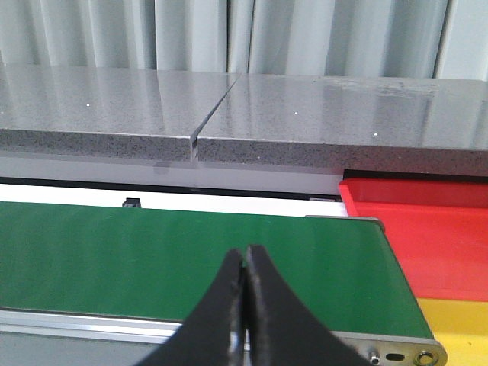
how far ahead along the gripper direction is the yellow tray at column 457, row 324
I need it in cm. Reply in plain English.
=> That'd be 17.1 cm.
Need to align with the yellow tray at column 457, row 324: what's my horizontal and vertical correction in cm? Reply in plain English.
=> It needs 18.7 cm right and 17.1 cm down.
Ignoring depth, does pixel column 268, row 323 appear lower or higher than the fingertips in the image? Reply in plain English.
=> In the image, pixel column 268, row 323 appears lower than the fingertips.
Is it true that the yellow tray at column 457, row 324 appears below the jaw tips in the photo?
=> Yes.
